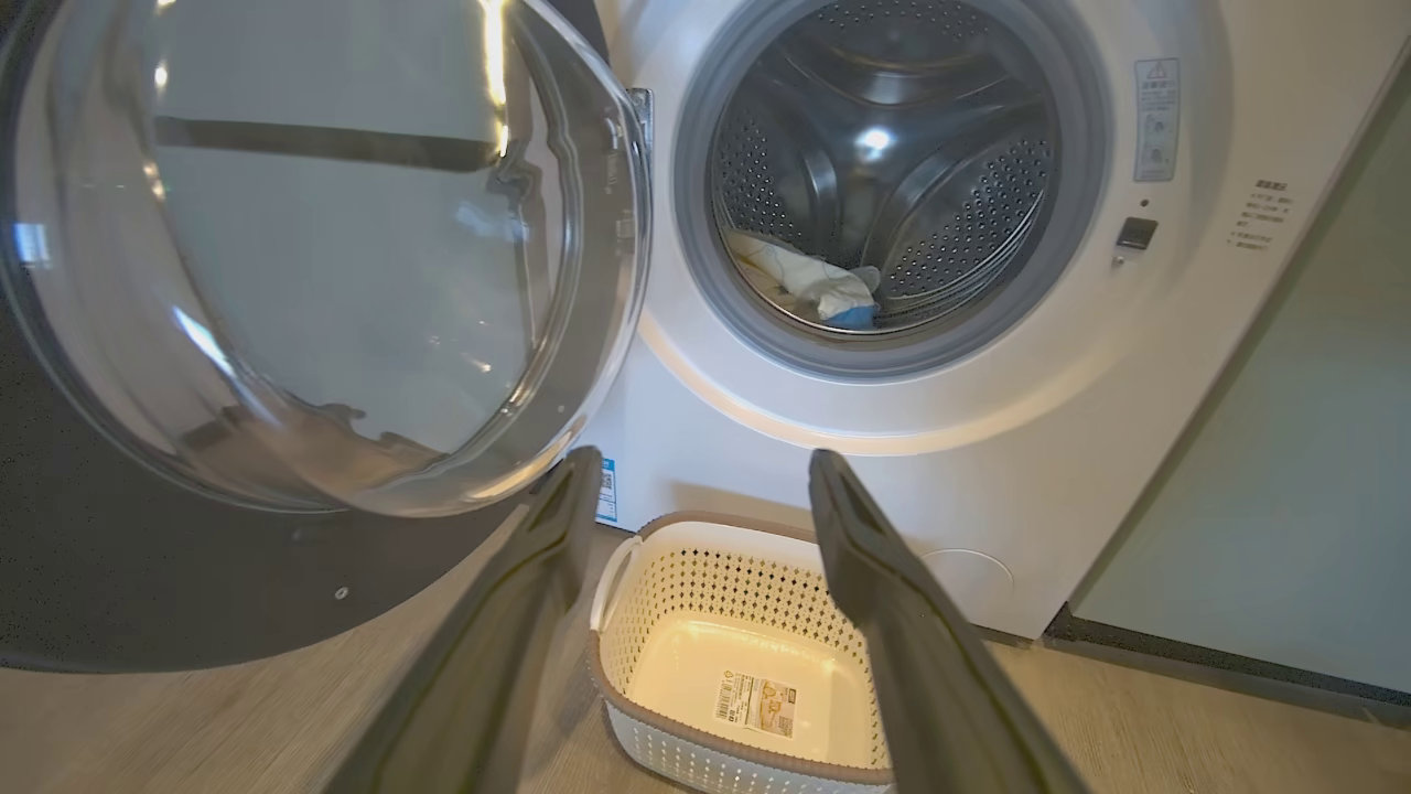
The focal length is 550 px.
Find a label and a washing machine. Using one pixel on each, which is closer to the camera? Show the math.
Label: at (1159, 73), depth ≈ 33.5 cm
Washing machine: at (1065, 158), depth ≈ 37.6 cm
Comparison: 33.5 < 37.6
Answer: label
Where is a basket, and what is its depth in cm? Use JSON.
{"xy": [728, 652], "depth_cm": 61.2}
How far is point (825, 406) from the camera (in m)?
0.549
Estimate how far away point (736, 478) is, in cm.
61.7
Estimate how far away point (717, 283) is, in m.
0.512
